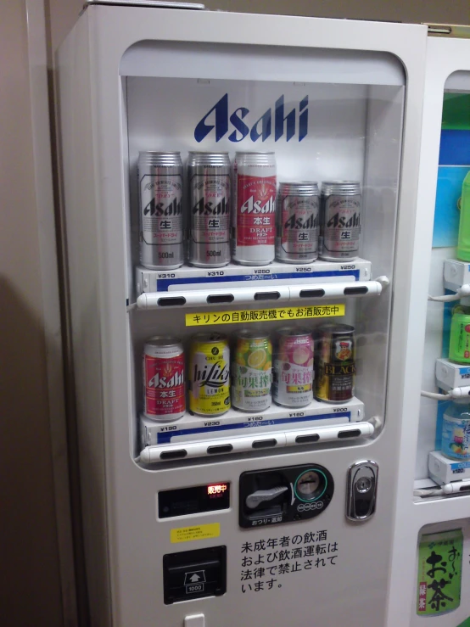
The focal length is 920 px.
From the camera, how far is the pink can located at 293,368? 1.39 m.
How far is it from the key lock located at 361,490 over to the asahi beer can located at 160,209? 0.52 m.
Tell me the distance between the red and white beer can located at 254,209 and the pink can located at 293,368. 0.25 m.
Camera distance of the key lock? 1.40 m.
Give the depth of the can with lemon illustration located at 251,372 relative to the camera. 1.37 m.
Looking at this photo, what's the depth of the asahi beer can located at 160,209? 1.29 m.
